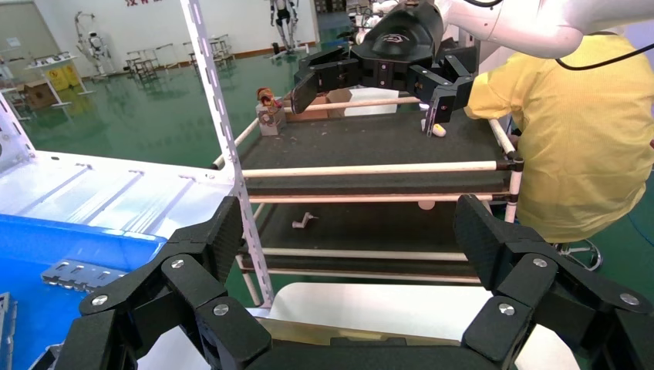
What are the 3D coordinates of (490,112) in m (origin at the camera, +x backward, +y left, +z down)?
(-1.358, -0.660, -0.313)

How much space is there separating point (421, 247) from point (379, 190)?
1.562 feet

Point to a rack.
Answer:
[370,166]

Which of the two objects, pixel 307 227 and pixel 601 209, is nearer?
pixel 601 209

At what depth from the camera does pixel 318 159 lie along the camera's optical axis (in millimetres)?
1453

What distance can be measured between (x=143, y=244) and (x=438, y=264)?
128.9cm

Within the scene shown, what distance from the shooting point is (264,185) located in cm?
127.7

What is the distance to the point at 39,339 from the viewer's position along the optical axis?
1.261 ft

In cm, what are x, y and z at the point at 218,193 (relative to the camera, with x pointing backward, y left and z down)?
(-64.2, 20.9, 0.8)

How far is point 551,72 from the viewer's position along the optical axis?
3.443ft

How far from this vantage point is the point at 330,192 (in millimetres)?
1212

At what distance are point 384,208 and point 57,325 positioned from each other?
1.51m

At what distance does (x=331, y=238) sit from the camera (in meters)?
1.61

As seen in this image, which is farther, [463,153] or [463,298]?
[463,153]

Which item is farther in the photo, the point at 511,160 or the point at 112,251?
the point at 511,160

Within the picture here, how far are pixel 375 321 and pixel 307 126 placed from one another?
49.93 inches

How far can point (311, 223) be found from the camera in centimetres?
171.0

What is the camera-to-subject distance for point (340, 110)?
1911 millimetres
